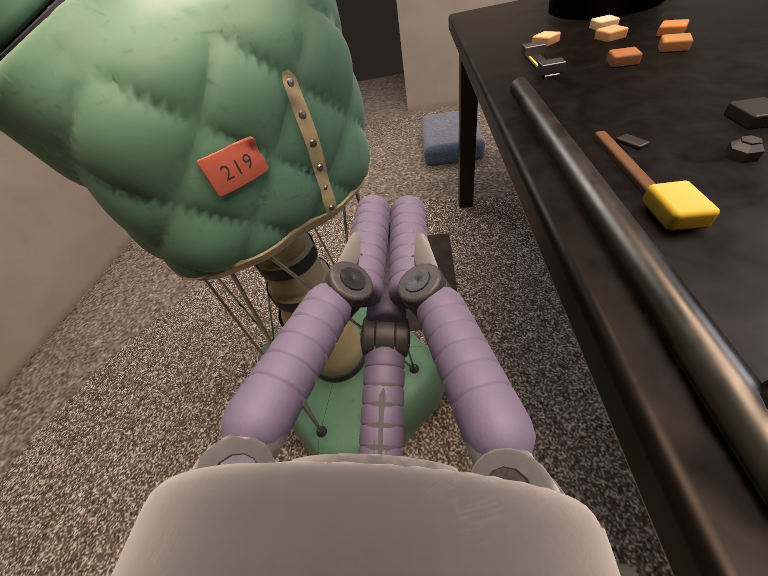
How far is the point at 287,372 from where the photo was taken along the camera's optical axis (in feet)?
0.222

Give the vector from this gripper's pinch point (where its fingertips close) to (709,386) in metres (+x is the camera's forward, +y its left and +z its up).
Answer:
(0.077, -0.205, -0.085)

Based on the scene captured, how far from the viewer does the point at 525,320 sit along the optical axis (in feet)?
3.833

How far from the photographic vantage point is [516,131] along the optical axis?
50.2cm

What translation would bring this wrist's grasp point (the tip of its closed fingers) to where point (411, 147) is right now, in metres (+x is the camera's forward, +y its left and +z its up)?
(2.083, -0.187, 0.946)

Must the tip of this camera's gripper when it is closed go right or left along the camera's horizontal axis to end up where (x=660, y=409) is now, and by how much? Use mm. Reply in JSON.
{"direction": "right", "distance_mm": 184}

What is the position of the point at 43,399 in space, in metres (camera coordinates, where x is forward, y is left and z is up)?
(1.298, 1.378, -0.451)

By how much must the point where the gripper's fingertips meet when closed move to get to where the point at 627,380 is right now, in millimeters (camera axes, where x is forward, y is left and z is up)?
(105, -175, -90)

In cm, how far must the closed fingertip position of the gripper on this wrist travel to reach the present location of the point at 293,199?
32.1

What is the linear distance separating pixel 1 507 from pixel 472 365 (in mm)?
1730

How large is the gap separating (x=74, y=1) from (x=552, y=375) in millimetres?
1209

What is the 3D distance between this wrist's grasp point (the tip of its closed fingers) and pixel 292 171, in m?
0.318

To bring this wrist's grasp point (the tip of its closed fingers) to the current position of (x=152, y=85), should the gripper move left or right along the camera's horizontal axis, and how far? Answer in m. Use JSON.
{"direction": "left", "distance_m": 0.204}

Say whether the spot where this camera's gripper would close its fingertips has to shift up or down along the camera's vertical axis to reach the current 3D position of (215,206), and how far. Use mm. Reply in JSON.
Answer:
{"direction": "up", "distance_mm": 68}

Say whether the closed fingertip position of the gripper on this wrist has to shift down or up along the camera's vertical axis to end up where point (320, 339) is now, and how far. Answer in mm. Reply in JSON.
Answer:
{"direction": "down", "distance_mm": 35}

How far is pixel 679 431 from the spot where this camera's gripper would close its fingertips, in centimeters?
23.3

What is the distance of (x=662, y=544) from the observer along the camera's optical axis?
0.655ft

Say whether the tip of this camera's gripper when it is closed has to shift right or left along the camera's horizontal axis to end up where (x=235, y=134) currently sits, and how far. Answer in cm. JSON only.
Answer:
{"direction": "left", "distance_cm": 15.7}

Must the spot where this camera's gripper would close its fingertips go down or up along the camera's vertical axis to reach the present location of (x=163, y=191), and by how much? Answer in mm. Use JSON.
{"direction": "up", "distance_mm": 75}

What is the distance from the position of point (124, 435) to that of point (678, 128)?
1660mm
